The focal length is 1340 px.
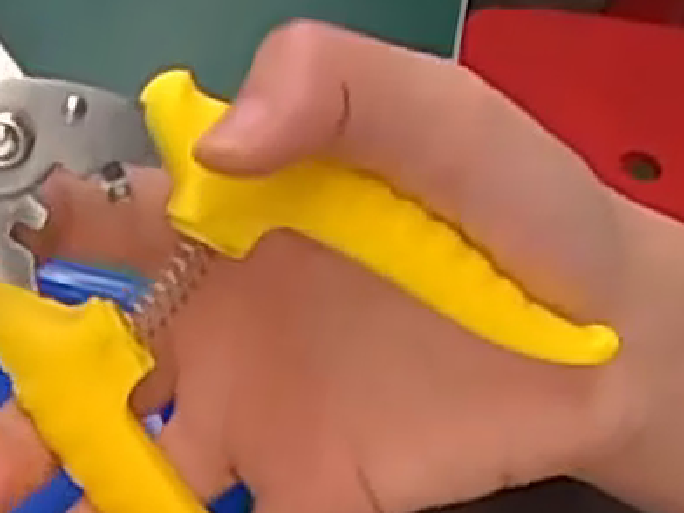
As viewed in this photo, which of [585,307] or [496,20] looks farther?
[496,20]

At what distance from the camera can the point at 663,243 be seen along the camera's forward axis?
0.920 ft

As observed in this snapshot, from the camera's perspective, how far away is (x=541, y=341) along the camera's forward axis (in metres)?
0.254

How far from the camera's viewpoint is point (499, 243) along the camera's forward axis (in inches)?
10.04

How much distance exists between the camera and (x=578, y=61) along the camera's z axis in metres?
0.859

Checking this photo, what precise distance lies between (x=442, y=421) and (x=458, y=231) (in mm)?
44

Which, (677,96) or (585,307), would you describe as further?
(677,96)

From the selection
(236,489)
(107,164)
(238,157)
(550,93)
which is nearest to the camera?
(238,157)

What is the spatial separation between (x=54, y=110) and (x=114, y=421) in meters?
0.058

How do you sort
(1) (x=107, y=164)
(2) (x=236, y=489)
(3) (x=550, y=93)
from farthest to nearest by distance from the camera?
(3) (x=550, y=93) → (2) (x=236, y=489) → (1) (x=107, y=164)

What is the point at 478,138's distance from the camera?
0.812 feet

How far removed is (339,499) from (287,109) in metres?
0.092

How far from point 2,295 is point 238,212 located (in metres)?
0.046

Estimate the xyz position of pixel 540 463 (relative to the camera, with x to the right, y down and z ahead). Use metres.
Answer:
(0.039, 0.042, 0.277)

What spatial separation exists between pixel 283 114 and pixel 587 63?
0.665m

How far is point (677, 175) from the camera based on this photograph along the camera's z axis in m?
0.873

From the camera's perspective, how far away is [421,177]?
0.245m

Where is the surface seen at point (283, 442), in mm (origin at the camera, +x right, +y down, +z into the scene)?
(-12, 38, 275)

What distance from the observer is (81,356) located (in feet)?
0.789

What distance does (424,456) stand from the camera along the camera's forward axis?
0.276 m

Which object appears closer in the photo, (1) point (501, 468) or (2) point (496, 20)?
(1) point (501, 468)

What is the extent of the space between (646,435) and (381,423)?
5.6cm

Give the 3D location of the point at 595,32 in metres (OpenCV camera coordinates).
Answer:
(0.156, -0.140, 0.894)
